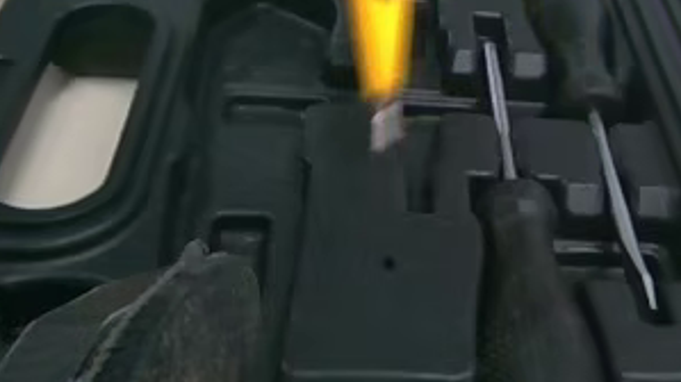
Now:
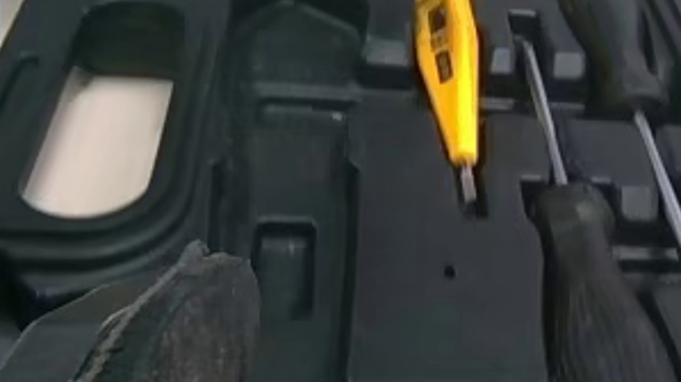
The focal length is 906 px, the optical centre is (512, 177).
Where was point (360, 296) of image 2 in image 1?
[303, 286]
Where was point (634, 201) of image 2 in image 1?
[580, 197]
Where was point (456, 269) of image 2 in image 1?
[396, 261]
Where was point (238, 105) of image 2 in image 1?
[206, 105]
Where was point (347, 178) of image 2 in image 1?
[303, 174]
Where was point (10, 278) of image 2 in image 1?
out of view
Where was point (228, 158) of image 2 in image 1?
[188, 154]
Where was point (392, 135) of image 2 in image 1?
[348, 133]
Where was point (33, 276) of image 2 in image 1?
out of view
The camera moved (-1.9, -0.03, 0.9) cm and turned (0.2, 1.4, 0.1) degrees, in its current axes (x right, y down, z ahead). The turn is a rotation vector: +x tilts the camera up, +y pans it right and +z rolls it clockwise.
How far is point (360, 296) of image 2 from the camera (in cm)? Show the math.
Match in image 1: (303, 286)
Lens distortion: small
With the camera's turn undone = (303, 286) rotated by (-0.2, -1.4, -0.1) degrees = (280, 290)
Disparity in x = 280 - 360 = -80 px
Pixels from centre = 280 - 512 = -232 px
Depth = (focal length * move right - pixels from centre * move ahead) / disparity = (906 * (-1.9) - (-232) * 0.9) / (-80) = (-1721.4 - (-208.8)) / (-80) = -1512.6 / (-80) = 18.9 cm
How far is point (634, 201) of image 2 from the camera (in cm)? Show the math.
Match in image 1: (580, 197)
Lens distortion: small
With the camera's turn undone = (580, 197) rotated by (-0.2, -1.4, -0.1) degrees = (558, 200)
Disparity in x = 558 - 634 = -76 px
Pixels from centre = 558 - 512 = 46 px
Depth = (focal length * move right - pixels from centre * move ahead) / disparity = (906 * (-1.9) - 46 * 0.9) / (-76) = (-1721.4 - 41.4) / (-76) = -1762.8 / (-76) = 23.2 cm
